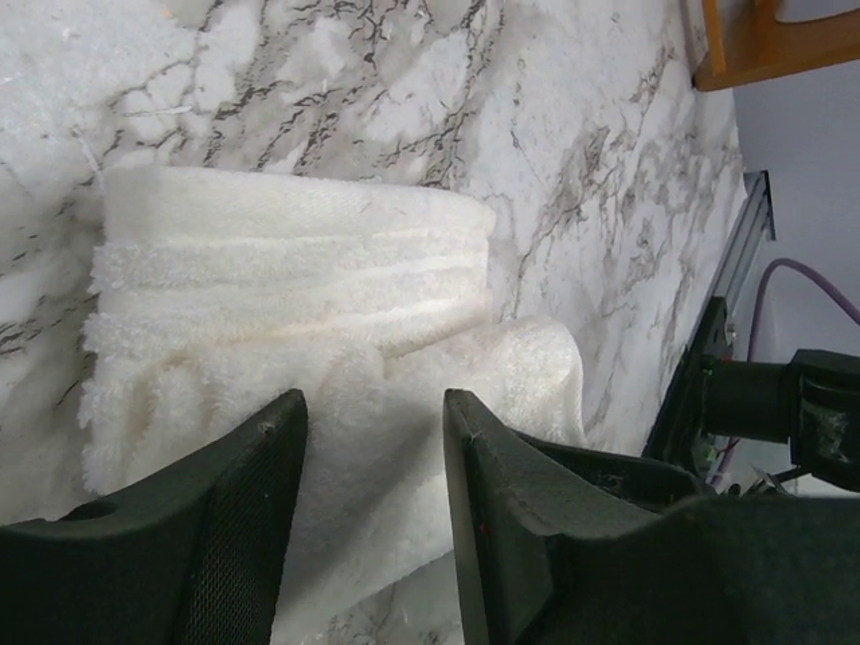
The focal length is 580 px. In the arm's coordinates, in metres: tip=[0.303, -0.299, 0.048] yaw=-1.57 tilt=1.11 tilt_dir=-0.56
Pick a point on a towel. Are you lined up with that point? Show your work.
Towel: pixel (282, 282)
Where the gripper would land, going straight down: (351, 399)
Offset right in the picture ≈ -0.013 m
Offset up in the picture ≈ 0.031 m
Picture right, in the arm's axes = (cos(yaw), sin(yaw)) = (cos(-1.57), sin(-1.57)) = (0.001, -1.000)
Picture up, in the arm's axes = (-sin(yaw), cos(yaw)) = (1.000, 0.001)
Move = offset right × picture right + offset up × picture up = -0.013 × (0.001, -1.000) + 0.031 × (1.000, 0.001) = (0.031, 0.013) m
New position = tip + move = (0.303, -0.299) + (0.031, 0.013) = (0.334, -0.286) m
Distance to move = √(0.031² + 0.013²) = 0.034 m
Lined up (within 0.02 m)? 0.034 ≥ 0.02, so no
